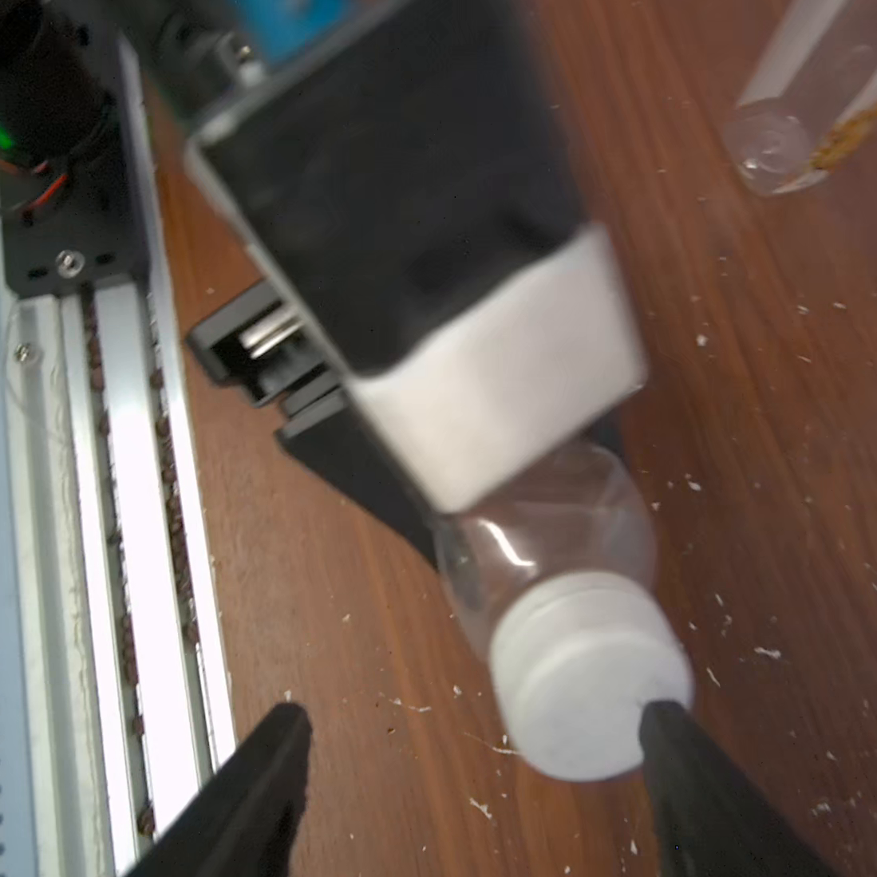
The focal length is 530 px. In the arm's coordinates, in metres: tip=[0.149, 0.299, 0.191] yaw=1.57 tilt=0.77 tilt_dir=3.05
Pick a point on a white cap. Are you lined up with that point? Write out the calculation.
White cap: at (588, 689)
Going straight down, the gripper lands at: (422, 652)
Gap right in the image ≈ 0.027 m
Gap up in the image ≈ 0.005 m (measured parallel to the ground, though from here the point appears below the landing spot)
Image right, in the arm's axes = (cos(yaw), sin(yaw)) = (cos(1.57), sin(1.57)) = (0.001, 1.000)
Image up, in the arm's axes = (-sin(yaw), cos(yaw)) = (-1.000, 0.001)
Move = gap right × image right + gap up × image up = 0.027 × (0.001, 1.000) + 0.005 × (-1.000, 0.001) = (-0.005, 0.027) m
New position = tip + move = (0.149, 0.299) + (-0.005, 0.027) = (0.144, 0.326) m
Length of the move = √((-0.005)² + 0.027²) = 0.027 m
Lined up (within 0.02 m)? 0.027 ≥ 0.02, so no
